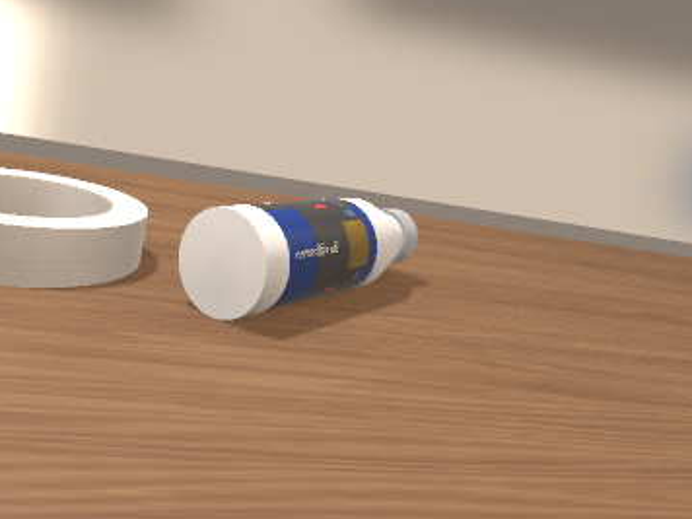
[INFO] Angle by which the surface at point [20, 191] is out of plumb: 0°
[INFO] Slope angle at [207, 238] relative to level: 90°
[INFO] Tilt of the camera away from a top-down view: 76°
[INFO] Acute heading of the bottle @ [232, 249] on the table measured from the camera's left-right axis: 57°
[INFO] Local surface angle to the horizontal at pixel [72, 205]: 90°
